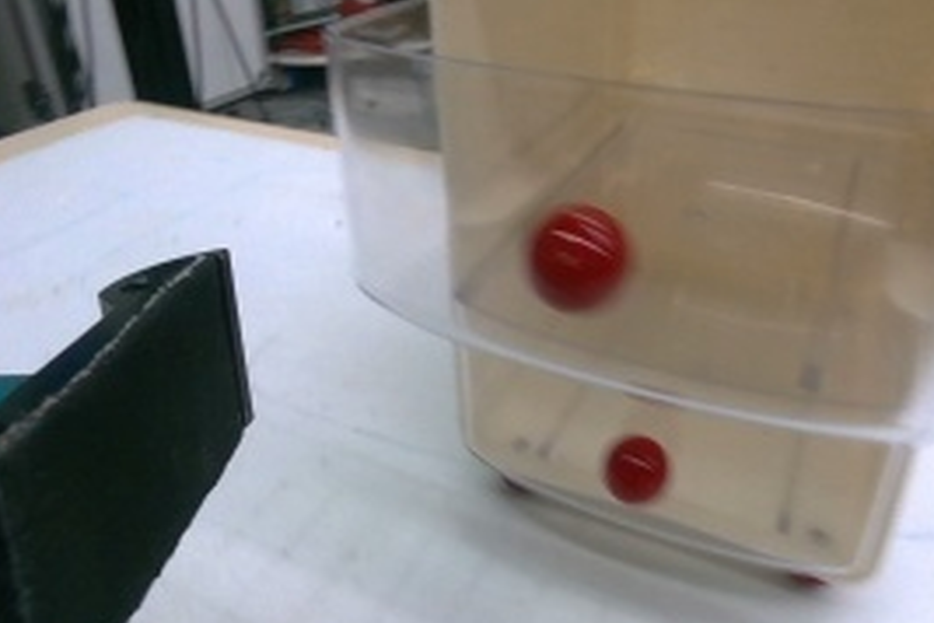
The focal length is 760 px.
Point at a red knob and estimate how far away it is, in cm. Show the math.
Position in the image: (578, 257)
Edge pixels: (578, 204), (578, 309)
Apparent size = 309 - 204 = 105 px
Real size ≈ 1.7 cm
Distance from the camera = focal length × real size / apparent size = 760 × 1.7 / 105 = 12.3 cm
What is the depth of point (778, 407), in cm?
13.1
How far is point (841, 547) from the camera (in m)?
0.202
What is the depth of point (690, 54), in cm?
30.9
